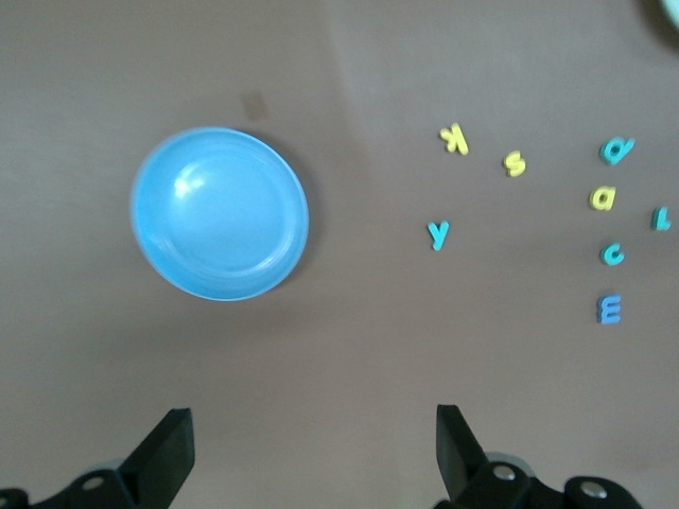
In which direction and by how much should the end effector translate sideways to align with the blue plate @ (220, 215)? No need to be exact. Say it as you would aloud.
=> Left: five inches.
